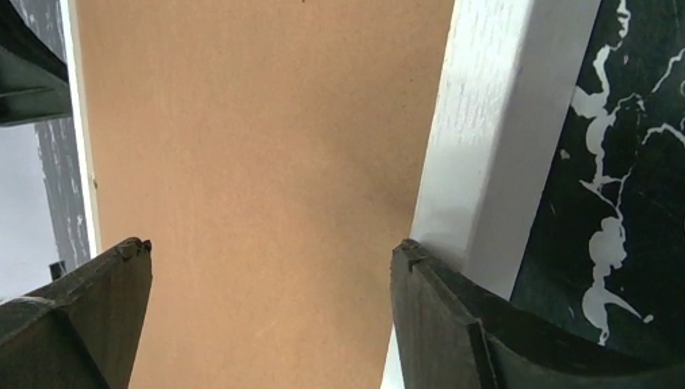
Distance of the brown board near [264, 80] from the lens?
about 19.9 cm
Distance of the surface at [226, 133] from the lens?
about 23.1 cm
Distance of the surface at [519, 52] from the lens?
about 11.7 cm
